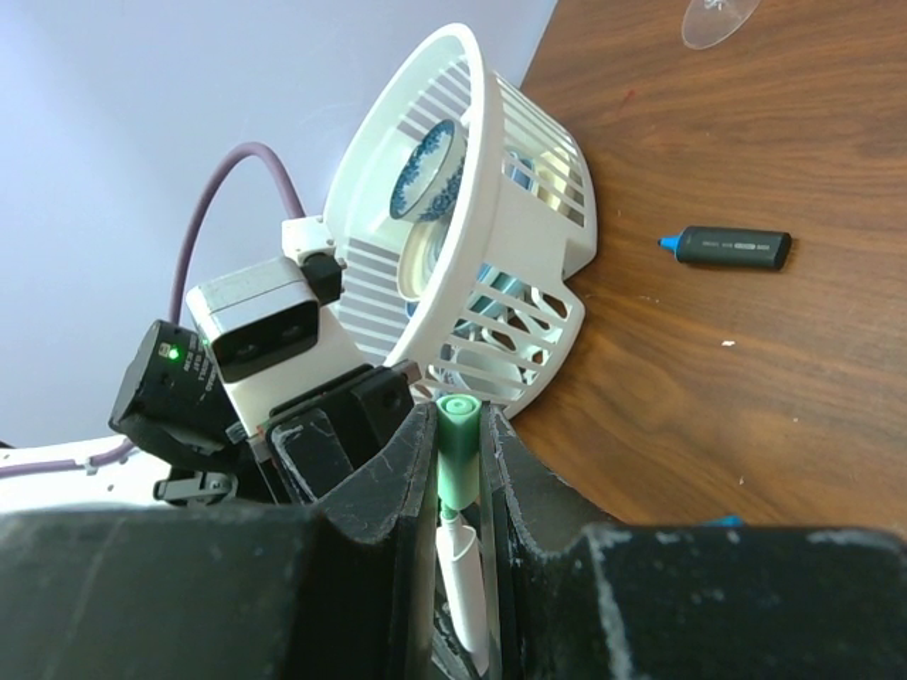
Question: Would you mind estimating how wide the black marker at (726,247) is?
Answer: Roughly 1 inch

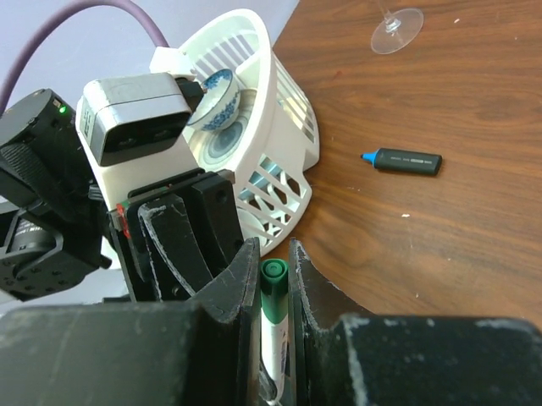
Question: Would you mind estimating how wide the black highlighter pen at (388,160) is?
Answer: Roughly 1 inch

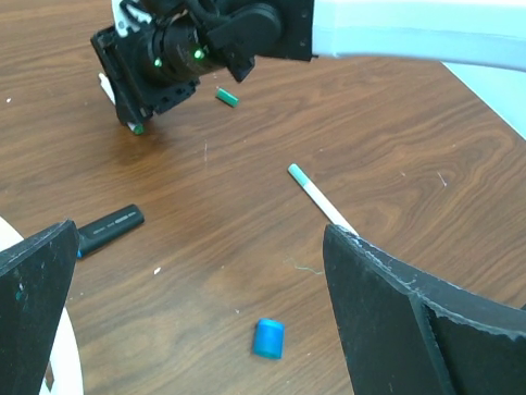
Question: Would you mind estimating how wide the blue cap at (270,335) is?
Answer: Roughly 1 inch

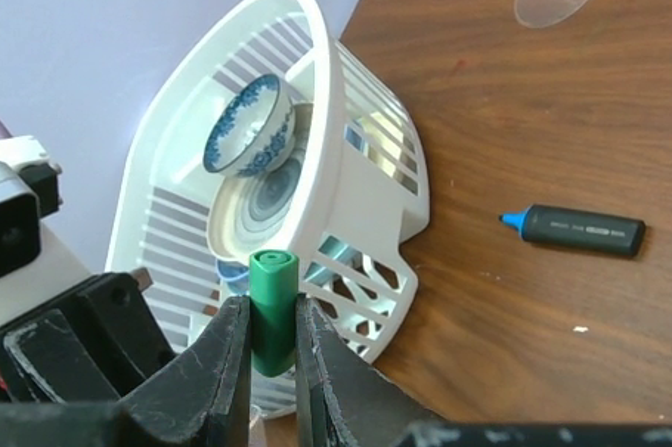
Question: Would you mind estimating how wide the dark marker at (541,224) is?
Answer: Roughly 1 inch

